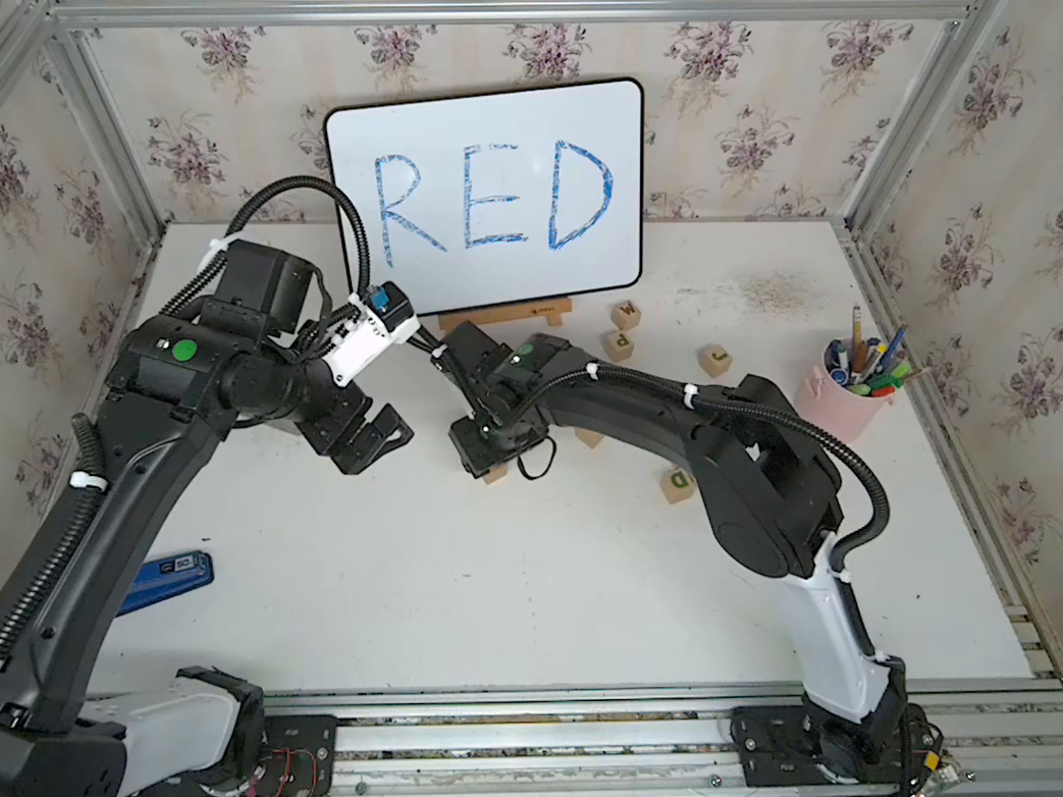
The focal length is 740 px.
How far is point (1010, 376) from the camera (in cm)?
95.0
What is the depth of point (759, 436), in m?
0.596
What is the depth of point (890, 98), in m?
1.103
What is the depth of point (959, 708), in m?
0.786
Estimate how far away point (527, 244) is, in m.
1.031
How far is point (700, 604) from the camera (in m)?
0.844
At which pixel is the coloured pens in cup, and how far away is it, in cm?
(864, 367), 92.8 cm
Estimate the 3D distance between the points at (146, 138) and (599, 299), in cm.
72.5
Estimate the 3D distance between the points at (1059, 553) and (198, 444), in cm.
96.6
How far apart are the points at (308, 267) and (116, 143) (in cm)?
69.1
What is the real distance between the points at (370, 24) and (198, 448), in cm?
71.3
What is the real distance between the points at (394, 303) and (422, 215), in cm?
36.9
